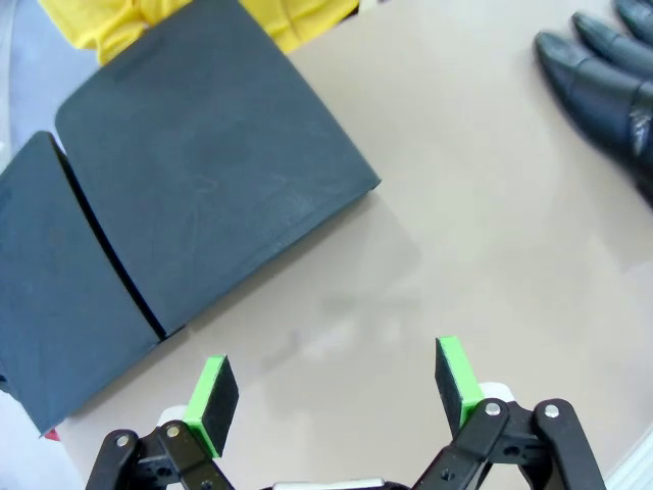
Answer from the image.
**Question:** Depth reading at the spot at pixel (581, 254)?
**Answer:** 12.1 inches

**Question:** Depth reading at the spot at pixel (454, 311)?
**Answer:** 12.5 inches

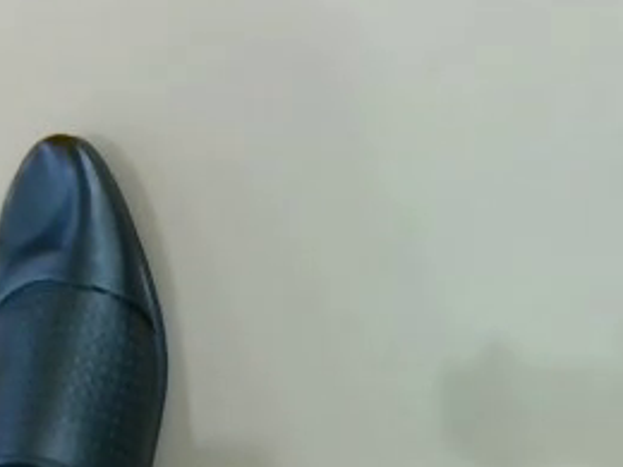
**Question:** Depth reading at the spot at pixel (324, 458)?
**Answer:** 13.8 inches

**Question:** Depth reading at the spot at pixel (386, 319)?
**Answer:** 13.6 inches

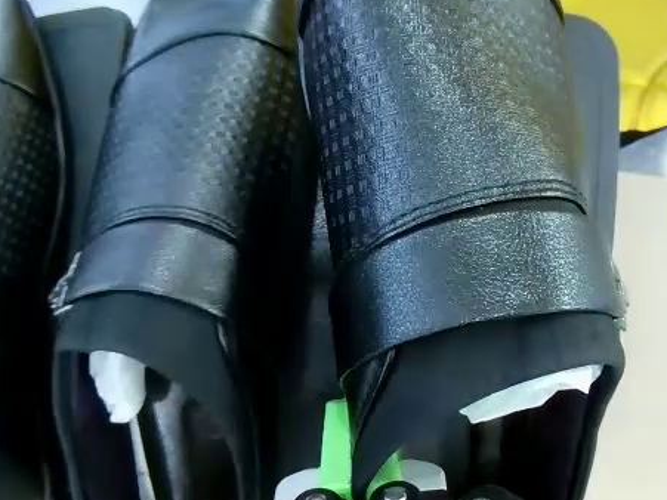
**Question:** Depth reading at the spot at pixel (145, 373)?
**Answer:** 7.3 inches

**Question:** Depth reading at the spot at pixel (124, 268)?
**Answer:** 5.5 inches

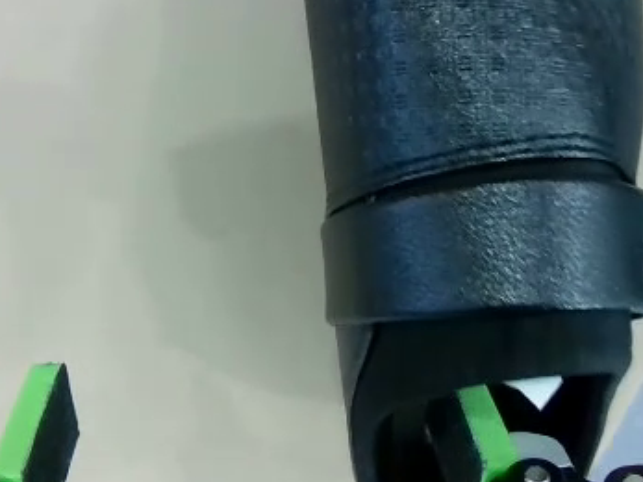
**Question:** Depth reading at the spot at pixel (562, 206)?
**Answer:** 4.2 inches

**Question:** Depth reading at the spot at pixel (278, 175)?
**Answer:** 8.0 inches

